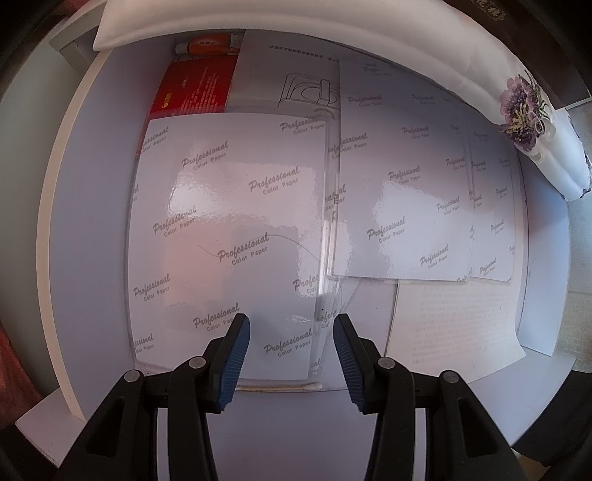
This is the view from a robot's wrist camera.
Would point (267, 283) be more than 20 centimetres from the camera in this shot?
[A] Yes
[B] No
B
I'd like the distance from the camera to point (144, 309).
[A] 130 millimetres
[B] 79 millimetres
A
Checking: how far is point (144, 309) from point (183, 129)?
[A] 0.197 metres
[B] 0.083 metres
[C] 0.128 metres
C
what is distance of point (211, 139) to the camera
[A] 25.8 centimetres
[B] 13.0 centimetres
B
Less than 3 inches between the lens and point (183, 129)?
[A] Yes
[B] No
B
